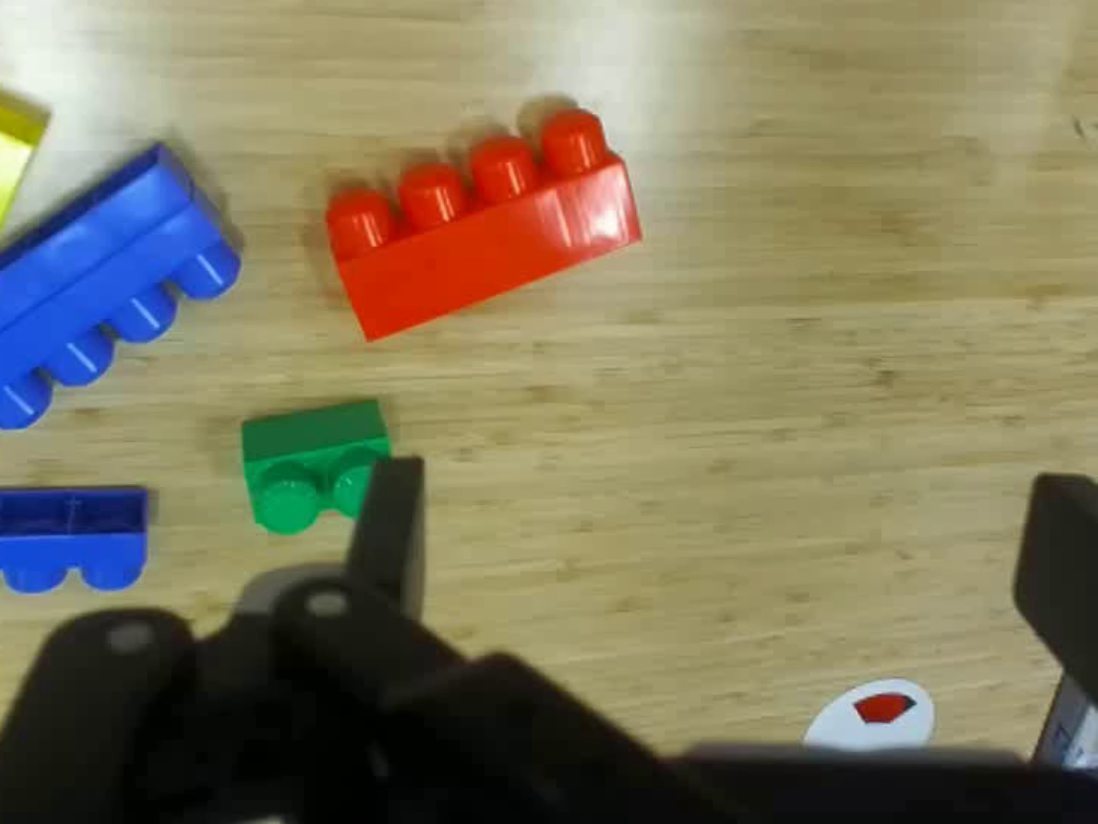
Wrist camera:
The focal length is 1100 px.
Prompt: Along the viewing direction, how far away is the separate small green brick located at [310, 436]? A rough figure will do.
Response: Its depth is about 479 millimetres.

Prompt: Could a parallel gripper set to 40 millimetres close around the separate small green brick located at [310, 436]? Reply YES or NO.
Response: NO

